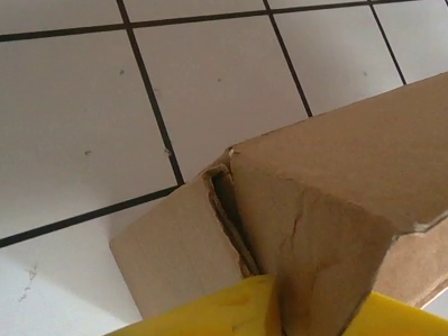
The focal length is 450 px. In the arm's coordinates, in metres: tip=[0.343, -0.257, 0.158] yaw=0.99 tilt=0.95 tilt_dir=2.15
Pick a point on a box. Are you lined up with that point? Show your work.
Box: pixel (389, 191)
Spot straight below the gripper: (144, 306)
Offset right in the picture: about -0.004 m
Offset up in the picture: about 0.014 m
Picture right, in the arm's axes = (cos(yaw), sin(yaw)) = (cos(0.99), sin(0.99)) = (0.549, 0.836)
Picture up, in the arm's axes = (-sin(yaw), cos(yaw)) = (-0.836, 0.549)
Move = offset right * picture right + offset up * picture up = -0.004 * (0.549, 0.836) + 0.014 * (-0.836, 0.549) = (-0.014, 0.004) m
Target = tip + move = (0.343, -0.257) + (-0.014, 0.004) = (0.329, -0.253) m
Length of the move = sqrt((-0.014)^2 + 0.004^2) = 0.015 m
Lined up (within 0.02 m)? 0.015 < 0.02, so yes
